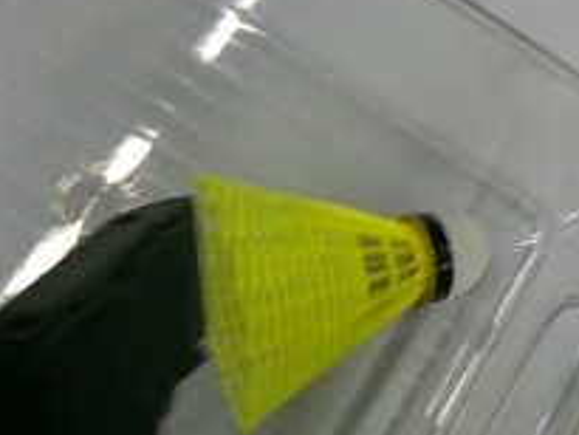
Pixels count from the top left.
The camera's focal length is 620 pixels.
Q: In terms of depth, which comes first from the camera: the surface at (224,227) or the surface at (184,148)? Answer in JSON.
A: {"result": "surface at (224,227)"}
Q: How far off is the surface at (40,117) from whoever took this picture (centimetres)? Answer in JSON.
A: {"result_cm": 20.3}
Q: How long would a straight line from the surface at (224,227) to the surface at (40,117) be (centimetres)? Answer in JSON.
A: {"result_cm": 9.3}
